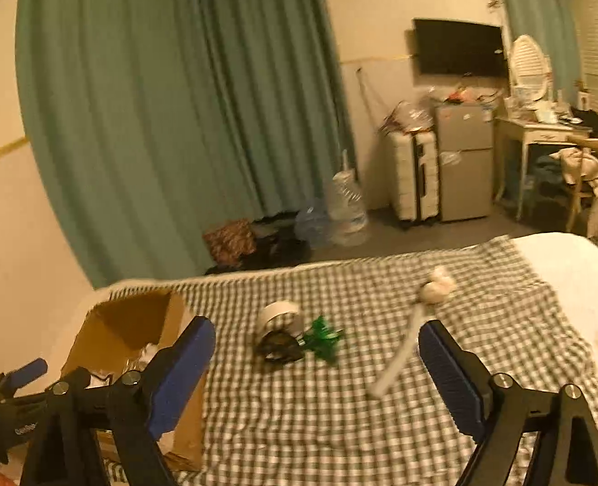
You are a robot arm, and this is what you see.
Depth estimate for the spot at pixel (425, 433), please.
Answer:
10.4 inches
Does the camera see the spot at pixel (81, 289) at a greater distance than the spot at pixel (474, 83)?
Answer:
No
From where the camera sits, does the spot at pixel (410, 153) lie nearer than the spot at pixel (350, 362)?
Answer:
No
